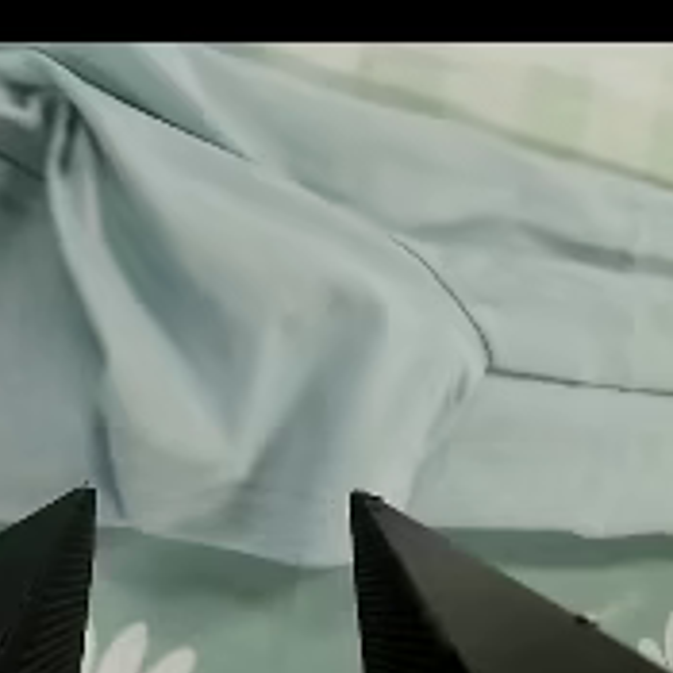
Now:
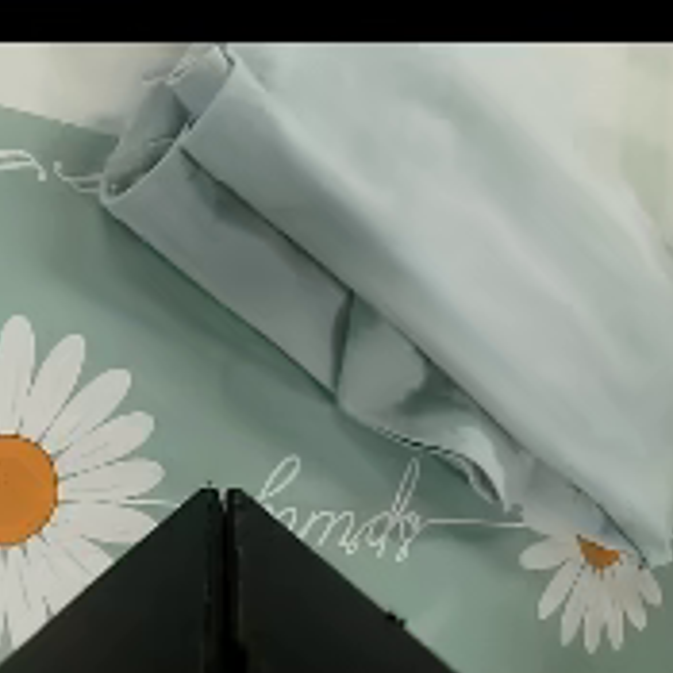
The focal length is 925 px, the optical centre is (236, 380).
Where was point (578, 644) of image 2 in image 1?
out of view
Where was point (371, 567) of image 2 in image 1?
out of view
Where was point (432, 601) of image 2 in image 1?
out of view
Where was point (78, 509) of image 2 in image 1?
out of view
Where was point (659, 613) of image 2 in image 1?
out of view
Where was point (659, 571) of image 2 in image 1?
out of view
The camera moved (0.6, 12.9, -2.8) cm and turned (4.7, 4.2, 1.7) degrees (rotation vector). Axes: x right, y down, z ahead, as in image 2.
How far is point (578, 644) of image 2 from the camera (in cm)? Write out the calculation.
In image 1: out of view, so can't triangulate
Estimated depth ~ 47.4 cm
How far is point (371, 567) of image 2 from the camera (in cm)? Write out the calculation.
In image 1: out of view, so can't triangulate
Estimated depth ~ 40.6 cm
